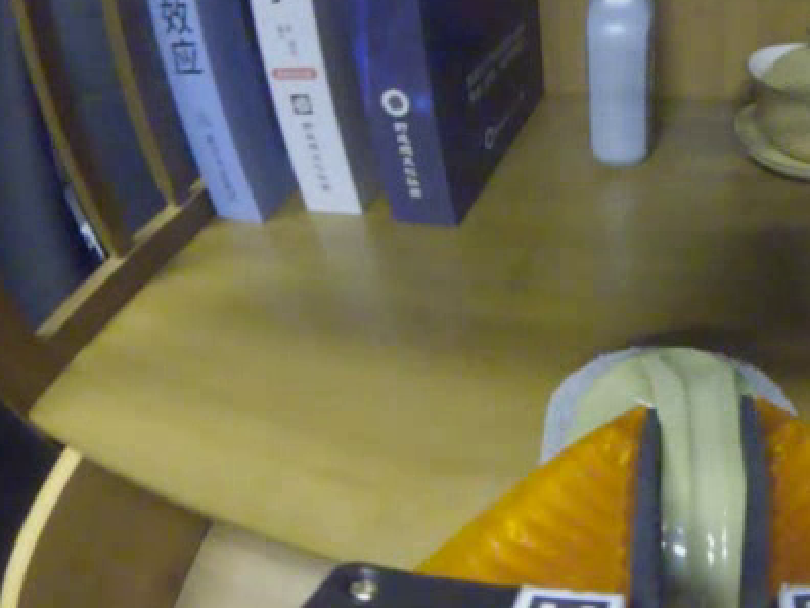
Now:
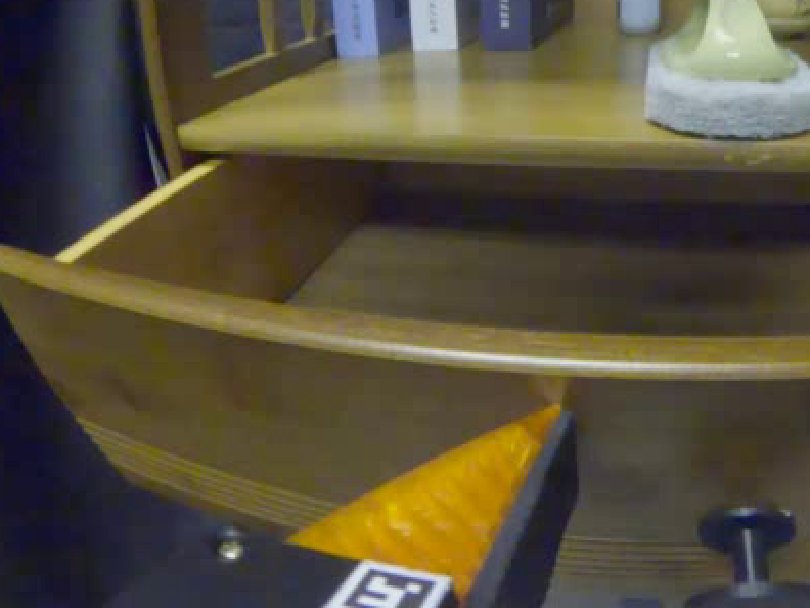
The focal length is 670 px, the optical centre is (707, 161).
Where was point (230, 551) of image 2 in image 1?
on the gripper
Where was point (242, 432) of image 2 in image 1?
out of view
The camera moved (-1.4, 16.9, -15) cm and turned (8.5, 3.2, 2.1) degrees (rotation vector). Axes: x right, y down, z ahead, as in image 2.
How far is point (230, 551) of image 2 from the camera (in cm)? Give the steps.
Match in image 1: it moves with the camera, so can't triangulate
Depth by eye ≈ 5.9 cm
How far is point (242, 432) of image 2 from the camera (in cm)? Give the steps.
Match in image 1: out of view, so can't triangulate
Depth by eye ≈ 13.7 cm
